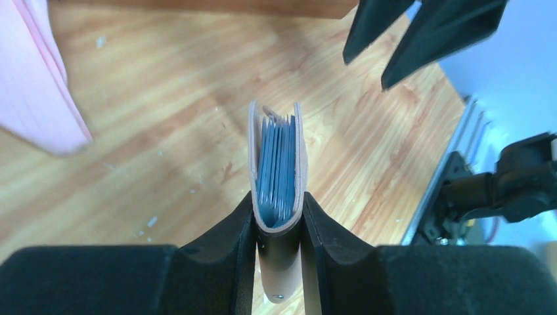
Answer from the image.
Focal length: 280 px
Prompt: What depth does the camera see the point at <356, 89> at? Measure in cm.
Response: 39.5 cm

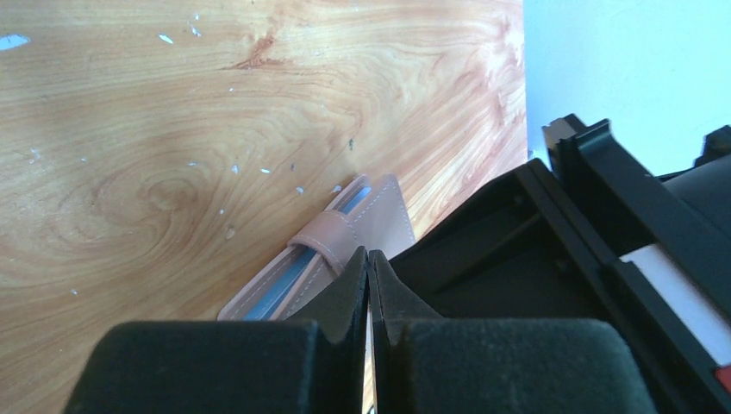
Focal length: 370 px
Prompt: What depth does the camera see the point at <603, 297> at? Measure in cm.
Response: 9.7 cm

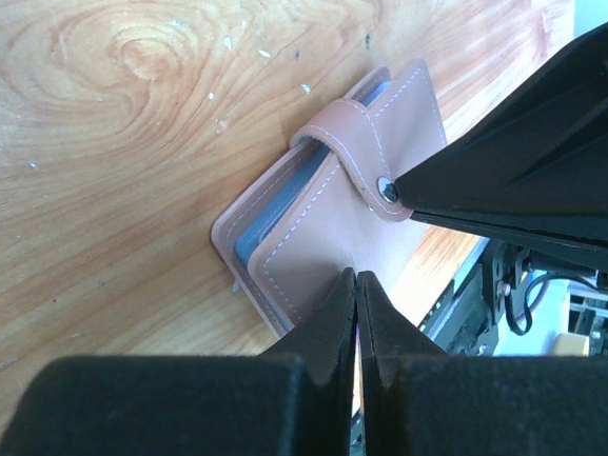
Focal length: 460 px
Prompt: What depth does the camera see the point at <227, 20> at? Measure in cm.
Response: 12.8 cm

